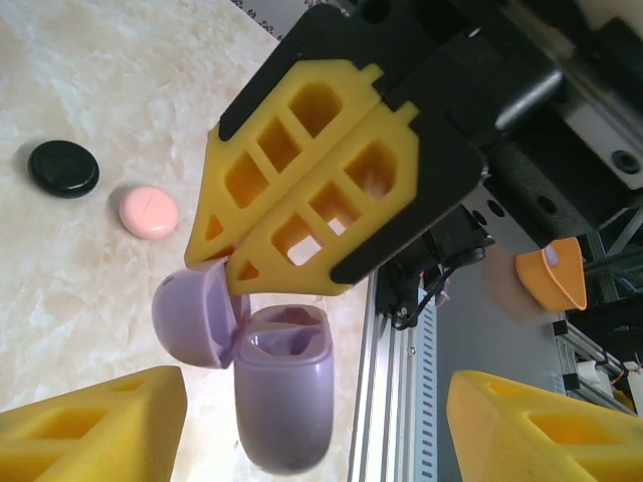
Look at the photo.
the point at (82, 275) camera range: 30.5 cm
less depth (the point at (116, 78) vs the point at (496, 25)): The point at (496, 25)
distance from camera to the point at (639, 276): 304.6 cm
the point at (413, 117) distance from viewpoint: 7.8 cm
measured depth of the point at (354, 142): 8.3 cm
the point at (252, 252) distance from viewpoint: 9.5 cm
